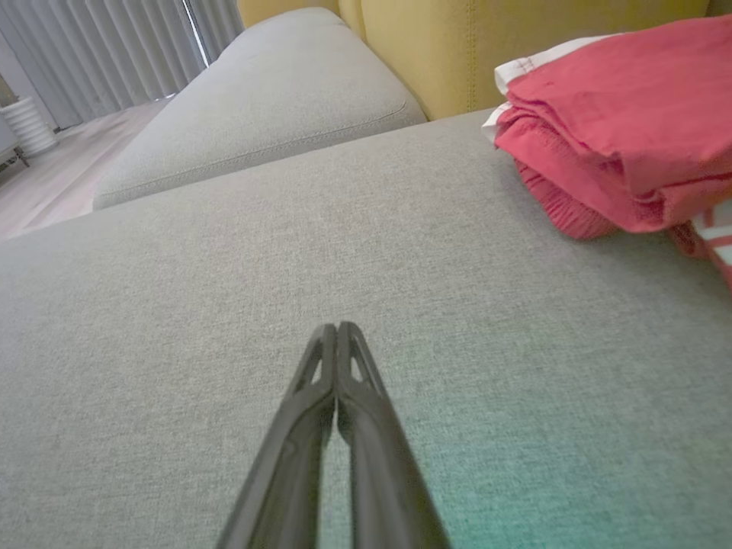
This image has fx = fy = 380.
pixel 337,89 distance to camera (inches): 24.3
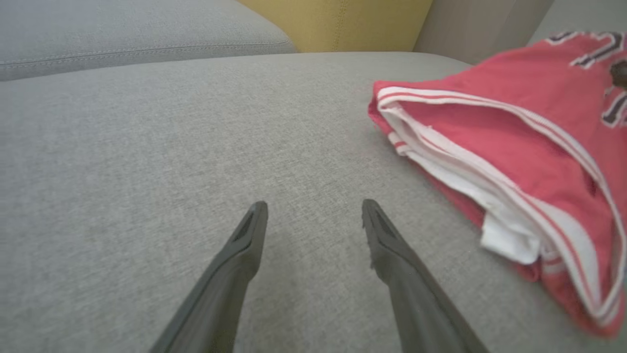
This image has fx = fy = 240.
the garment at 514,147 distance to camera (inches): 5.5
